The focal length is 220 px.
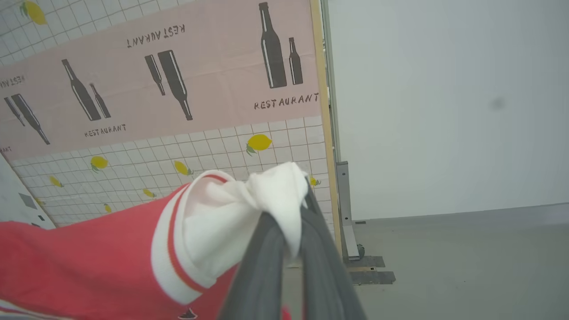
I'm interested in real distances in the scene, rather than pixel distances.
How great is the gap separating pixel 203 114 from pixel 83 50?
1.229 feet

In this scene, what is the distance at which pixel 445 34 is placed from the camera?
633 mm

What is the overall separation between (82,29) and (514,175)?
1.488 meters

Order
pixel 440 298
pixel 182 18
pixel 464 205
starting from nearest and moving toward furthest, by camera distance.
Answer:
1. pixel 182 18
2. pixel 440 298
3. pixel 464 205

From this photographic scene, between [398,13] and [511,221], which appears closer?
[398,13]

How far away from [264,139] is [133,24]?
0.451 meters

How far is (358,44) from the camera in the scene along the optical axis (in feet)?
2.211

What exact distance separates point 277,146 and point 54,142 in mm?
810

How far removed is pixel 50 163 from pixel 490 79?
1576mm

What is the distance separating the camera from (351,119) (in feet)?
2.554

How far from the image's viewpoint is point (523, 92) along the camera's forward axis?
668 millimetres

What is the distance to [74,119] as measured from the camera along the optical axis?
69.2cm

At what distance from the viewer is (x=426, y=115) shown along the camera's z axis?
0.739 meters

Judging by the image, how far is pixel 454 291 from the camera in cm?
70.0

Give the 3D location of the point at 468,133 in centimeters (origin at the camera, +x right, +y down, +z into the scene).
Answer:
(63.4, -8.9, 74.7)

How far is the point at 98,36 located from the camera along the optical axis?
0.565 metres

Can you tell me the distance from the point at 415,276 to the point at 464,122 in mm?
563

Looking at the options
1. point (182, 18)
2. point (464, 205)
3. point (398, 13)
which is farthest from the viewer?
point (464, 205)

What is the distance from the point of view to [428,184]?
0.854 metres

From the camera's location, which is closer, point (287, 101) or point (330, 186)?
point (287, 101)

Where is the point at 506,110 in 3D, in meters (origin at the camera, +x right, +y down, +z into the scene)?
(0.729, -0.162, 0.698)

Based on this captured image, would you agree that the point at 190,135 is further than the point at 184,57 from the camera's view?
Yes

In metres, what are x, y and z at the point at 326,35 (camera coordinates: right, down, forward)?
(0.120, -0.360, 0.635)
